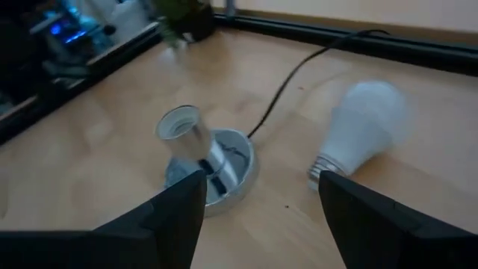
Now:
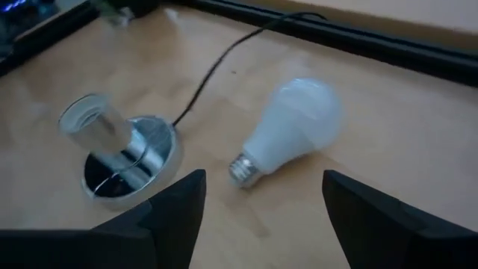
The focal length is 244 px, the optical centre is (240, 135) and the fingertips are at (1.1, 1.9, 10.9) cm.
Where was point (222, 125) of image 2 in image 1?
[295, 136]
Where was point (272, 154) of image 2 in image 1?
[351, 154]
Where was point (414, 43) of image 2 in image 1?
out of view
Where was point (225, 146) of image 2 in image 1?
[299, 155]
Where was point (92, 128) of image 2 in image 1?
[185, 135]
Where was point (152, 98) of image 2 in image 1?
[220, 113]
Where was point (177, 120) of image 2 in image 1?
[252, 132]
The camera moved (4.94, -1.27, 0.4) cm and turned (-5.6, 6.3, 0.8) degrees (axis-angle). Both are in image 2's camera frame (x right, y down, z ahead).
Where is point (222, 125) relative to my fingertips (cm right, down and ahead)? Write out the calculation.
In image 1: (295, 136)
Lens distortion: small
Corrected for the turn = (295, 136) rotated by (5.6, -6.3, -0.8) degrees = (267, 112)
Shift in x = 267 - 222 = 45 px
Pixels from centre = 267 - 240 = 27 px
Depth = (focal length · move right - pixels from centre · move ahead) / shift = (244 · 4.94 - 27 · 0.4) / 45 = (1205.36 - 10.8) / 45 = 1194.56 / 45 = 26.5 cm
Right of the camera ≈ -2.1 cm
Down from the camera ≈ -1.2 cm
Offset = (right, down, depth) - fingertips = (-2.1, -1.2, 26.5) - (1.1, 1.9, 10.9) = (-3.2, -3.1, 15.6) cm
Would the fingertips close on that exact spot? no
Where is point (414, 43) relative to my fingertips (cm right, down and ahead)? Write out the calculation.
In image 1: out of view, so can't triangulate
Depth ≈ 24.9 cm
Right of the camera ≈ 17.9 cm
Down from the camera ≈ -9.5 cm
Offset = (right, down, depth) - fingertips = (17.9, -9.5, 24.9) - (1.1, 1.9, 10.9) = (16.8, -11.4, 14.0) cm
Would the fingertips close on that exact spot? no
